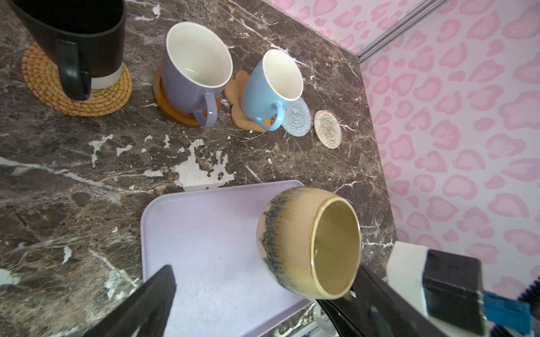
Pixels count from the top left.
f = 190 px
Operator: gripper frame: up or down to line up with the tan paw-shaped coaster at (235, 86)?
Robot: up
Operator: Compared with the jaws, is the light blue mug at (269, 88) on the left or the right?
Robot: right
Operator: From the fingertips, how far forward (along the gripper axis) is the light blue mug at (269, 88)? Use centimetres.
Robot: 24.5 centimetres
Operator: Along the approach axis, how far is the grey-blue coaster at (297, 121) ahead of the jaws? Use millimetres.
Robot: 390 millimetres
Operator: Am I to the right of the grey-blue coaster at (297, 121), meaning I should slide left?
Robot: no
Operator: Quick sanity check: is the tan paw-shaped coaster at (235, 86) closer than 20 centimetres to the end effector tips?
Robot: no
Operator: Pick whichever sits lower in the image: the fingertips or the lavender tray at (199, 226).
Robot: the fingertips
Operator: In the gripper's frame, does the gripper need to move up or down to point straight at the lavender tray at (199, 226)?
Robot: down
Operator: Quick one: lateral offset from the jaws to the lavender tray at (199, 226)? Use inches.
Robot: 3.7 inches to the left
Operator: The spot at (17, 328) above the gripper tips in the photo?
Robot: no
